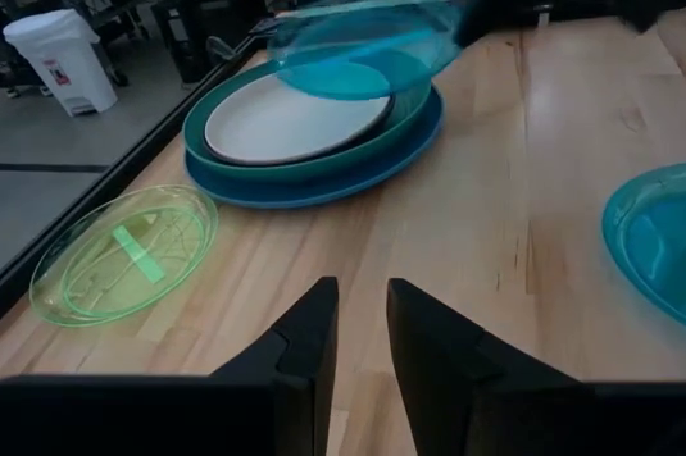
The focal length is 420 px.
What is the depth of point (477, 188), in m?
0.327
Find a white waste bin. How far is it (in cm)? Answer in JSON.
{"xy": [53, 37], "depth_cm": 285.8}
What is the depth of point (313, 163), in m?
0.325
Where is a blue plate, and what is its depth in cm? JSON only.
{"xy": [239, 192], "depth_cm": 35.2}
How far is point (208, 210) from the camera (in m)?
0.374
